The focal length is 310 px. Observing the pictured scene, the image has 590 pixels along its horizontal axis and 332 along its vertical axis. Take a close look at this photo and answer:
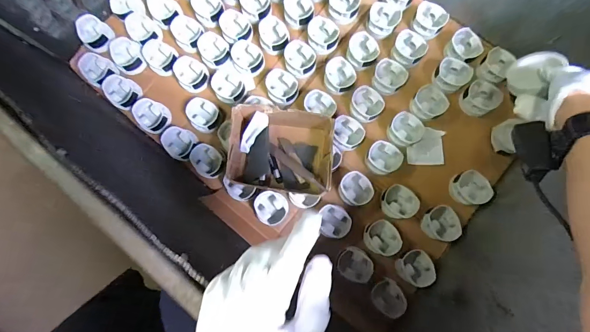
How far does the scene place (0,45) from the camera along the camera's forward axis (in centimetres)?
55.9

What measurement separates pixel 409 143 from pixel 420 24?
11.85 inches

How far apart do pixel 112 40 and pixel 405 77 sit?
0.730 m

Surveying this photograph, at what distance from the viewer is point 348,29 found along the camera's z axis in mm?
799

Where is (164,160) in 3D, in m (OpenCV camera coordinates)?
(-0.291, -0.013, 0.699)

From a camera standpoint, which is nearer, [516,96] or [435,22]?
[516,96]

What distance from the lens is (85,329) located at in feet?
1.515

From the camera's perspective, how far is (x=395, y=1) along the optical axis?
2.549ft

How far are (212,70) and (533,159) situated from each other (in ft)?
2.244

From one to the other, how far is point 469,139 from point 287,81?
0.462m

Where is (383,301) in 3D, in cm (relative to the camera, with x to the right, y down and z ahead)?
(18.7, 28.6, 66.6)

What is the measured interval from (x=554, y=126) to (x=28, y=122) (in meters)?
0.604

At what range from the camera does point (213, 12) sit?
795 millimetres

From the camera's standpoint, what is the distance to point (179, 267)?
292 mm

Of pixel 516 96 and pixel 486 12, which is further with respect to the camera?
pixel 486 12

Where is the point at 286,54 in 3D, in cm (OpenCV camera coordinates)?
(-2.2, -27.2, 76.7)

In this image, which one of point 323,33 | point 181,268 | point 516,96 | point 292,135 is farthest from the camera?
point 323,33

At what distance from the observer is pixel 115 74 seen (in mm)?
766

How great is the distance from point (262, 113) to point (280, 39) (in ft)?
0.733

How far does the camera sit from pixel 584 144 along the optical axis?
1.064ft

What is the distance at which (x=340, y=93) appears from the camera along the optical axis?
2.471ft

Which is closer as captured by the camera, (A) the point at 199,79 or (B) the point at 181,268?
(B) the point at 181,268

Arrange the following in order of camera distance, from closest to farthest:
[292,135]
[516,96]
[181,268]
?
[181,268], [516,96], [292,135]
